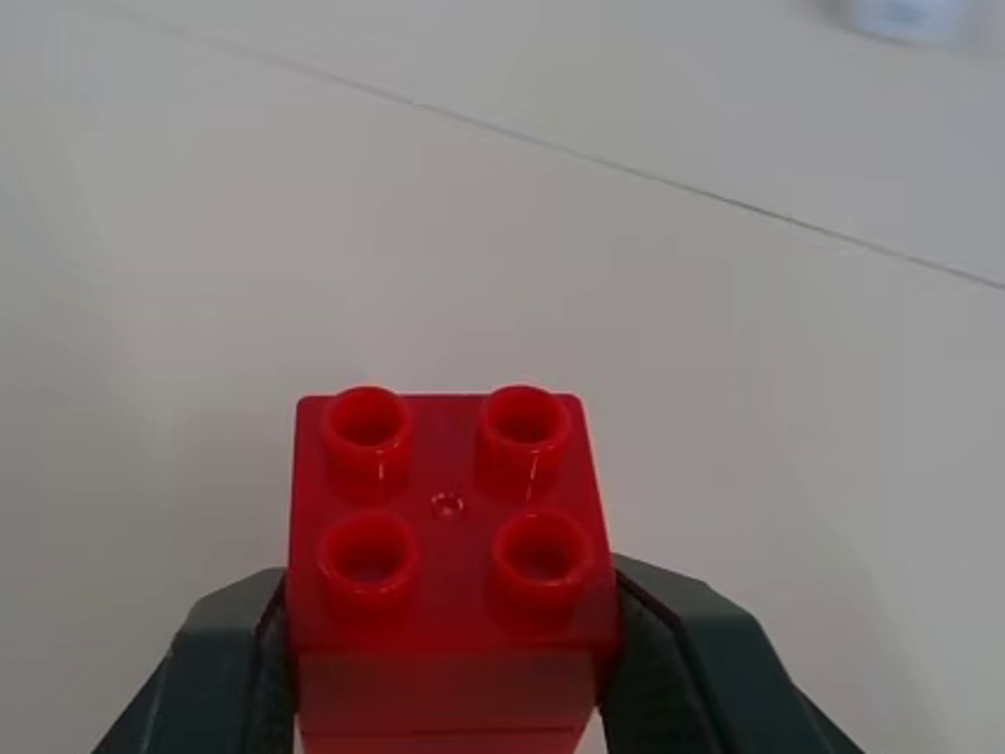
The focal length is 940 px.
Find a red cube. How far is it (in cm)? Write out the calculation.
Position in the image: (442, 579)
Edge pixels: (285, 590), (614, 585)
Apparent size = √((614 - 285)² + (590 - 585)²) = 329 px
True size ≈ 3.0 cm
Distance = focal length · true size / apparent size = 940 · 3.0 / 329 = 8.6 cm
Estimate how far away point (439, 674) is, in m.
0.086
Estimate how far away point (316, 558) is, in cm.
8.7
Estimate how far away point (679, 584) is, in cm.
8.3
